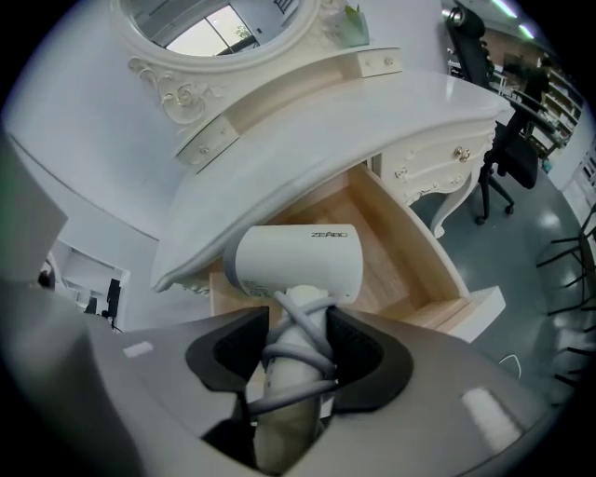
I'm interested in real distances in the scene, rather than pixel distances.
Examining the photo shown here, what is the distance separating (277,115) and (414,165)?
0.319 m

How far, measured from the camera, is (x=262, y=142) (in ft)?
0.794

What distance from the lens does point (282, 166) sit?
0.567 feet

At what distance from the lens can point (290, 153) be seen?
18.1 centimetres

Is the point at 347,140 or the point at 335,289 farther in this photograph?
the point at 347,140

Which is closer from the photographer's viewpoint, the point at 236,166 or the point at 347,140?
the point at 347,140

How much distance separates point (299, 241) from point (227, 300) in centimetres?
20.6

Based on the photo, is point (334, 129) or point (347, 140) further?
point (334, 129)

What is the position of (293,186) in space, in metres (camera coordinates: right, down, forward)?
(-0.004, -0.054, 0.145)

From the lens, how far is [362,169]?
0.584ft

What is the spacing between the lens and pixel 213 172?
10.91 inches

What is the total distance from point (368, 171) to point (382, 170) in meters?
0.023

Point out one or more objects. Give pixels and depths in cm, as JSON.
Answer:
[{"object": "dryer", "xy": [293, 265], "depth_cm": 9.5}, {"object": "open drawer", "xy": [395, 276], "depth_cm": 17.7}]

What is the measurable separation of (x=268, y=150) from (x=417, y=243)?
0.254 meters

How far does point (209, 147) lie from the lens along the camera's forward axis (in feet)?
0.941

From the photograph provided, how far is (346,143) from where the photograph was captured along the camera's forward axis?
144 millimetres

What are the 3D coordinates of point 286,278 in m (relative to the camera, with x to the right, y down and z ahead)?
(-0.008, 0.029, 0.096)

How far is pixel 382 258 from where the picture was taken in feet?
0.639
